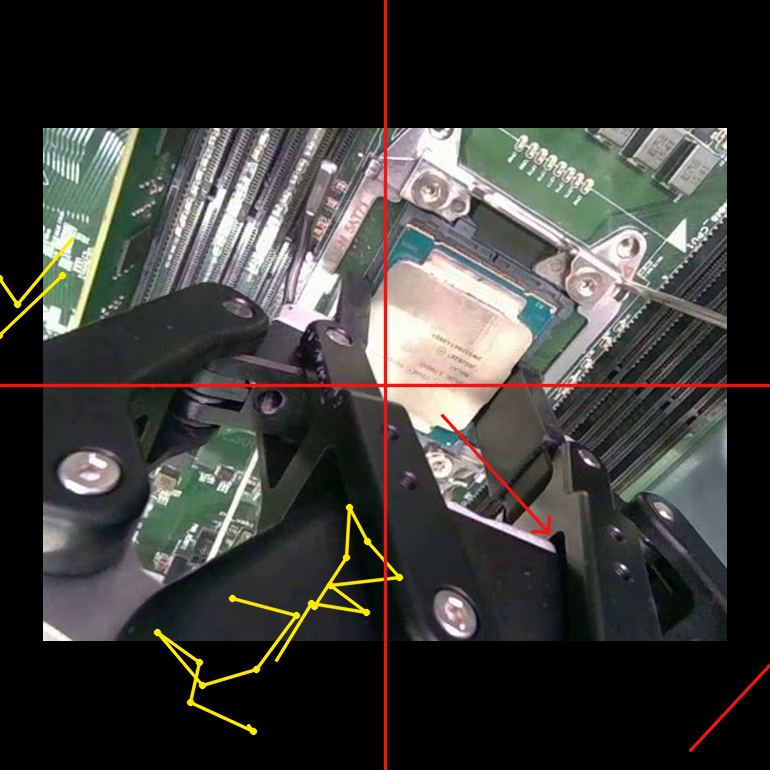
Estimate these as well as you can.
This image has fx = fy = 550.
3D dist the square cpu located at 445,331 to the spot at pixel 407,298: 1.4 cm
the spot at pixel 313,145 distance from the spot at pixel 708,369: 12.4 cm
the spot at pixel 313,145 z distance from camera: 12.8 cm
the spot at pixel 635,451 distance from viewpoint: 17.1 cm
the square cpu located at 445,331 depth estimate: 14.5 cm
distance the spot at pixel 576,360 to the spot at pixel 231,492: 12.2 cm
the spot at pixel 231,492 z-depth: 19.2 cm
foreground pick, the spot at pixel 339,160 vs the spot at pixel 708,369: The spot at pixel 339,160
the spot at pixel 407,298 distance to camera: 14.0 cm
